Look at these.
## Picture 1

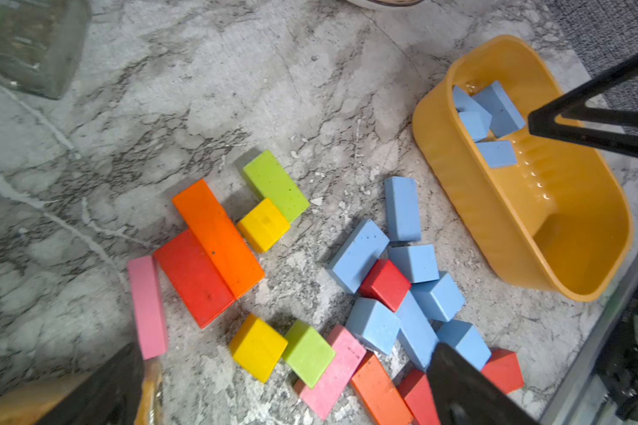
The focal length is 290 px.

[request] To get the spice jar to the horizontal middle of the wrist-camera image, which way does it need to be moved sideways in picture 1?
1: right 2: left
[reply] 1
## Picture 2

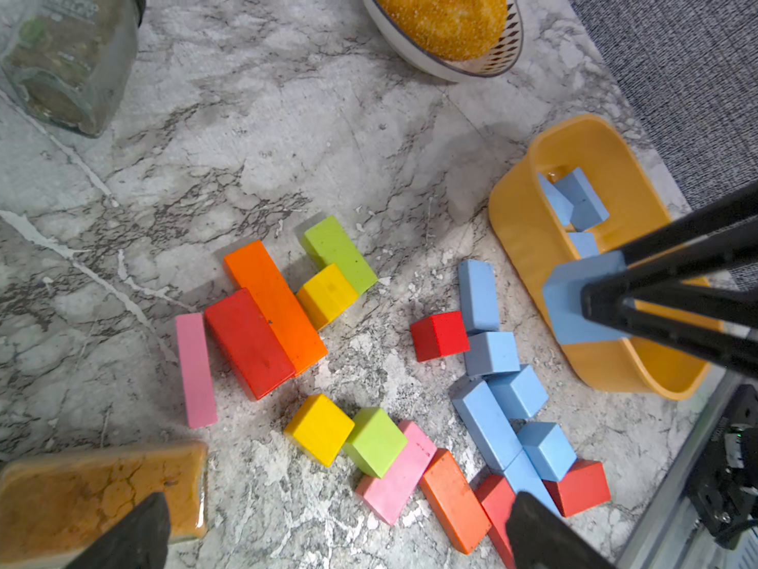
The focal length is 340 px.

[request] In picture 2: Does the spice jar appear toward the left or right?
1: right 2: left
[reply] 2
